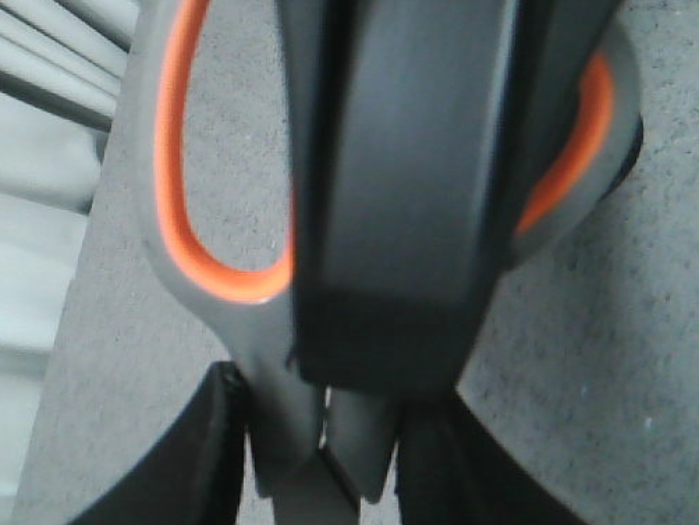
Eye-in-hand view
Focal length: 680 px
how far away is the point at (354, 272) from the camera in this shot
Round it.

3 inches

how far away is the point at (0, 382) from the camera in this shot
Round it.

22 inches

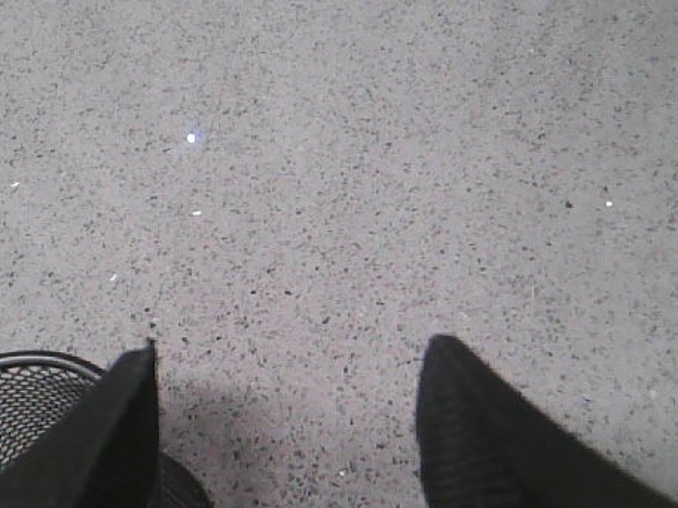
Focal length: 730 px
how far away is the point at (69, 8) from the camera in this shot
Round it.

17 inches

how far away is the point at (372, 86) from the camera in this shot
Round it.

15 inches

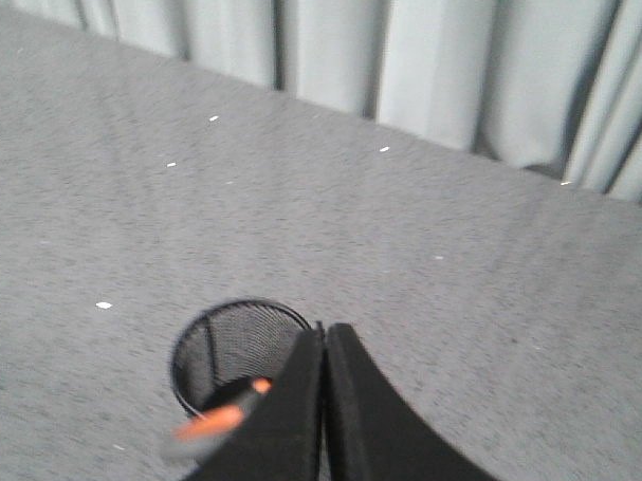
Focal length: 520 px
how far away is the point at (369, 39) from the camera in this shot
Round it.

26 inches

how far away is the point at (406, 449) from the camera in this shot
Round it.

3 inches

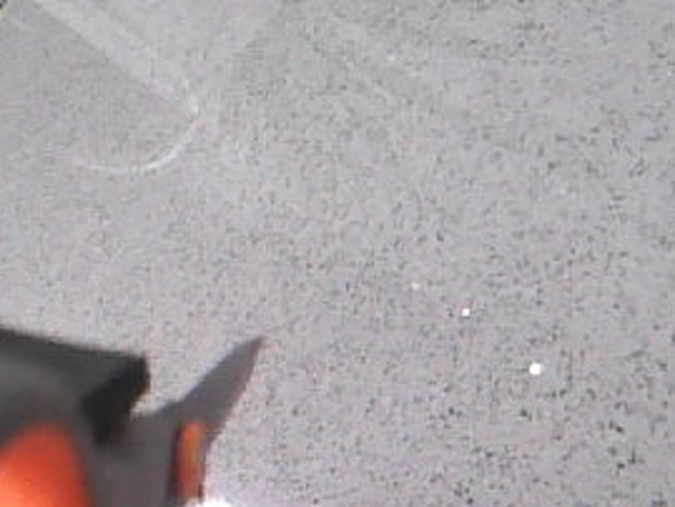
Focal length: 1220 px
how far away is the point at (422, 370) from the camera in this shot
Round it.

18 inches

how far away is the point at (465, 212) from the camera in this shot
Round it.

19 inches

